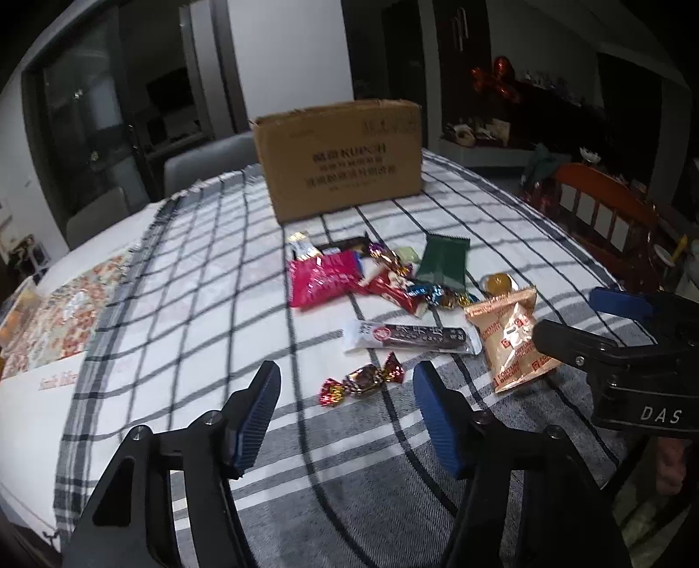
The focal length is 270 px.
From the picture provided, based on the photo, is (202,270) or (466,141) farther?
(466,141)

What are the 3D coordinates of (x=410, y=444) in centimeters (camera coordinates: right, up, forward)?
(4.1, -9.4, 15.1)

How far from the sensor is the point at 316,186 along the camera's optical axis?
34.5cm

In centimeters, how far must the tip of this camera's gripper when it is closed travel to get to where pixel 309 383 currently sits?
7.4

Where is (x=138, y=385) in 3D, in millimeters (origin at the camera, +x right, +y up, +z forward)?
(-206, -87, 197)

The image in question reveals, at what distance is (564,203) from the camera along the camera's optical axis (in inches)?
55.18

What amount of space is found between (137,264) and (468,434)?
51.7cm

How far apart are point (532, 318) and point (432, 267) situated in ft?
0.376

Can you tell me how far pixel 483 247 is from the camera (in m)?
0.287

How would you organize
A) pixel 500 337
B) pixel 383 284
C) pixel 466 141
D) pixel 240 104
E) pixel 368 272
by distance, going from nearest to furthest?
pixel 500 337
pixel 383 284
pixel 368 272
pixel 240 104
pixel 466 141

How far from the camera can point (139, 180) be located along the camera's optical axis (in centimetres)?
119.3

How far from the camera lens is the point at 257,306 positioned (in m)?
0.257

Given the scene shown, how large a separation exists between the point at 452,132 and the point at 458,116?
0.293 meters

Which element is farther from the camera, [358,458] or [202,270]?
[202,270]

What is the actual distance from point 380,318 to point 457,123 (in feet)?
8.887

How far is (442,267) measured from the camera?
0.833 ft

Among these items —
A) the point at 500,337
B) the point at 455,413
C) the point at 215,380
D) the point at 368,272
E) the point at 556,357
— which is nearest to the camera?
the point at 455,413

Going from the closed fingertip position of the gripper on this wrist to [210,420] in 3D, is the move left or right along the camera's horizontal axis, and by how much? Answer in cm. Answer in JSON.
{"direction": "left", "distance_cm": 4.2}

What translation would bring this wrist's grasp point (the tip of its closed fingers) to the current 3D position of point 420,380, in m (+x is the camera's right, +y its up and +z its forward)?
(0.032, -0.001, -0.023)

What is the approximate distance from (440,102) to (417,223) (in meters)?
2.497

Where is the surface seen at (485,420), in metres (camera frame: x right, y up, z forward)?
(0.044, -0.039, 0.070)

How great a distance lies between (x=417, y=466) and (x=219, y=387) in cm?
16.2

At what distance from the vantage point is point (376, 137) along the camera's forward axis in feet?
1.034

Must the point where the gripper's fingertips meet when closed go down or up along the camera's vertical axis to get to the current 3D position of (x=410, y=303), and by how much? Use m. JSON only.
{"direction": "up", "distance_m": 0.030}

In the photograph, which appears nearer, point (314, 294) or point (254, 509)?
point (254, 509)

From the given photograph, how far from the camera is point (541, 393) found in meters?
0.155

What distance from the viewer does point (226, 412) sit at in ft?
0.250
